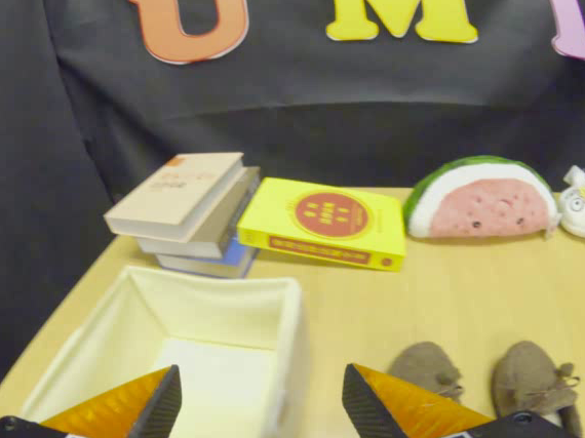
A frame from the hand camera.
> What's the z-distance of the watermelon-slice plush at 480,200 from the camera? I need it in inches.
18.5 inches
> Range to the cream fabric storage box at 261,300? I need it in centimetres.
30.4 centimetres
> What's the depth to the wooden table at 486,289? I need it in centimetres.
42.5 centimetres
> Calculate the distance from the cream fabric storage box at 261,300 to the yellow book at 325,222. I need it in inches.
10.5 inches
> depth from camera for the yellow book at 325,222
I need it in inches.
21.2 inches
